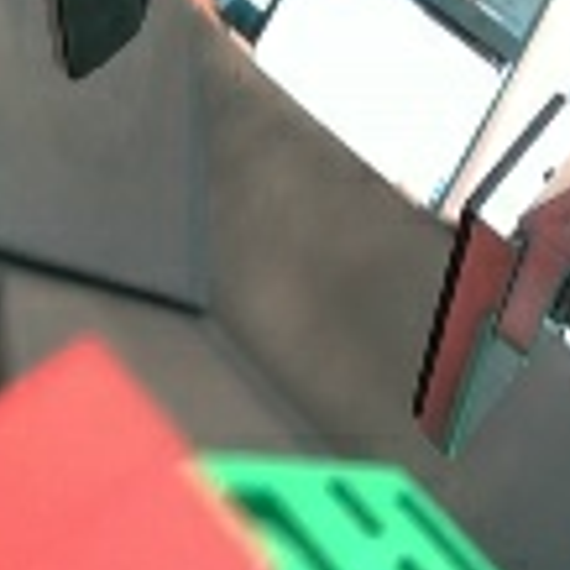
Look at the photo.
Q: quick check: the point at (269, 75) or the point at (316, 70) closer to cam?
A: The point at (269, 75).
Q: quick check: the point at (70, 138) or the point at (185, 60) closer to cam?
A: The point at (70, 138).
Q: In this picture, how far from the camera is the point at (530, 525), in inches? Roughly is fine. Write numbers in words.
A: Twenty-one inches.
Q: Compute the norm of the vector from the point at (185, 60) to the point at (70, 138). [inches] Roughly is fine. Write numbers in words.
A: Seven inches.
Q: Find the distance between the point at (264, 347) and the camera. [inches] Roughly is fine. Write numbers in words.
A: Twenty-five inches.
Q: How far is the point at (536, 384) from me, looking through this camera, in inches? Roughly is fine. Write numbers in words.
A: Twenty-two inches.
